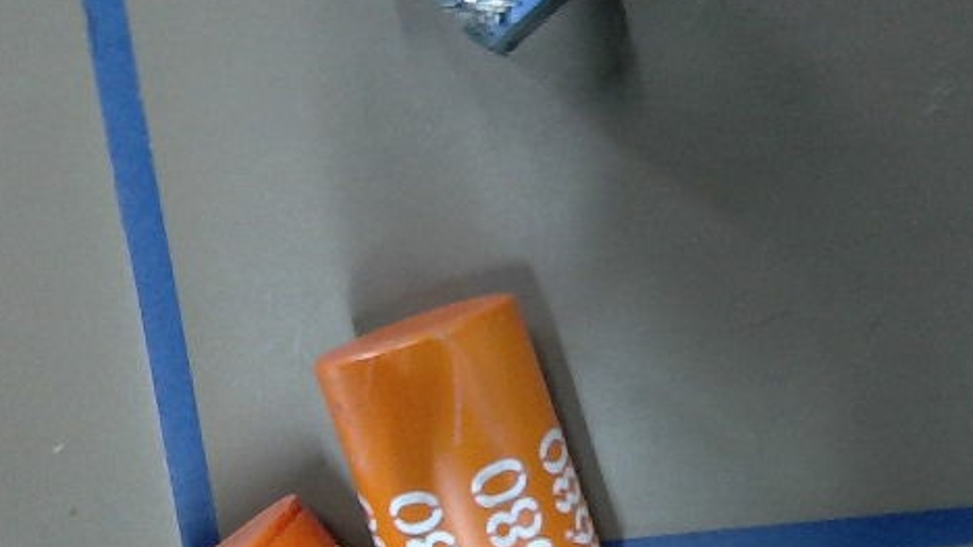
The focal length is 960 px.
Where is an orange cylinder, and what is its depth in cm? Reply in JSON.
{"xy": [439, 406], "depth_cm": 18.9}
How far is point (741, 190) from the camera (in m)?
0.223
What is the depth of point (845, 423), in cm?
22.9
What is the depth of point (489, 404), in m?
0.192
